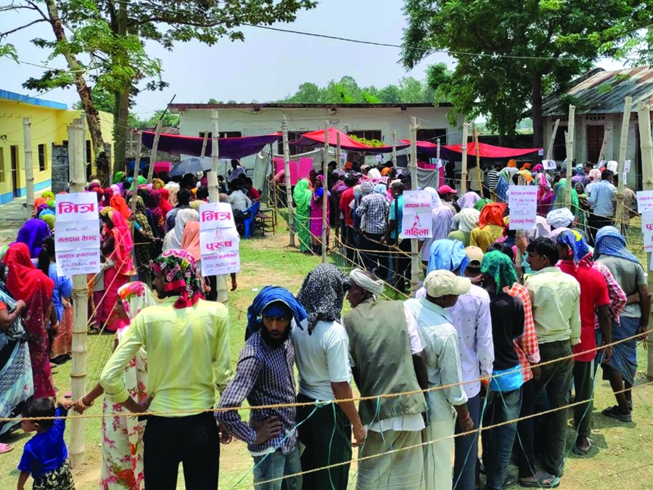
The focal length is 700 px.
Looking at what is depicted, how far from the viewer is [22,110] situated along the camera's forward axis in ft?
86.3

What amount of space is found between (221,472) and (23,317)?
6.87ft

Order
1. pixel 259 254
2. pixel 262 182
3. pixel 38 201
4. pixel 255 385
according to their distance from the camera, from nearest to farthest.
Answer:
pixel 255 385
pixel 38 201
pixel 259 254
pixel 262 182

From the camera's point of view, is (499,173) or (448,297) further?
(499,173)

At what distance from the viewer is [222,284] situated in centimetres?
561

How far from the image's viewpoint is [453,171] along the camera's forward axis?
72.3 feet

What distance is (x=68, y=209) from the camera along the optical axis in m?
4.66

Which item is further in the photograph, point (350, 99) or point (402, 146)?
point (350, 99)

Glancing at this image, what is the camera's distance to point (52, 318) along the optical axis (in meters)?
6.00

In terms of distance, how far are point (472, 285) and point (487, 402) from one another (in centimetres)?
87

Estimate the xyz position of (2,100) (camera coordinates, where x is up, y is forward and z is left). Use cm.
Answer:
(467, 2277, 1048)

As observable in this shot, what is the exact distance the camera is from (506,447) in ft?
15.2

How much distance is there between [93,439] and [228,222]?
211 centimetres

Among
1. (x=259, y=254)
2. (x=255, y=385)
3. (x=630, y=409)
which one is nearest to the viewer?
(x=255, y=385)

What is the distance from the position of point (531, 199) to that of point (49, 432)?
450cm

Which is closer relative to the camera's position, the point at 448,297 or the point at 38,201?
the point at 448,297

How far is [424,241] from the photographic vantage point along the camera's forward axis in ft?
31.2

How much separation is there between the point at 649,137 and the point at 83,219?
16.7ft

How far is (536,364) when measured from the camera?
467 cm

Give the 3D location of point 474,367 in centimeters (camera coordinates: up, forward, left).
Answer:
(-76, 432, -92)

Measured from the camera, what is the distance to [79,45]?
1610 cm

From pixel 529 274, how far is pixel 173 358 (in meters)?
3.51

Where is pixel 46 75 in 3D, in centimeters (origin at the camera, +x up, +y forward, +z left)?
(416, 1731, 690)
